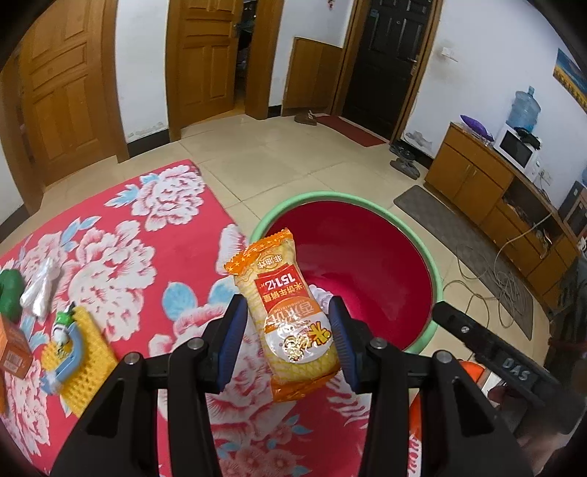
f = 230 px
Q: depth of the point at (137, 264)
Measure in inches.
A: 7.6
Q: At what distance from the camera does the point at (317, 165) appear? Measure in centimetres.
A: 148.1
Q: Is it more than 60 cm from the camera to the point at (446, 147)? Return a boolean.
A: true
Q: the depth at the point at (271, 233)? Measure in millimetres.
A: 286
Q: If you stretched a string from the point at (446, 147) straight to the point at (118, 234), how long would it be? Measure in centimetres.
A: 180.5
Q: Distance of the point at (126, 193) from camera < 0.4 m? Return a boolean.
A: true
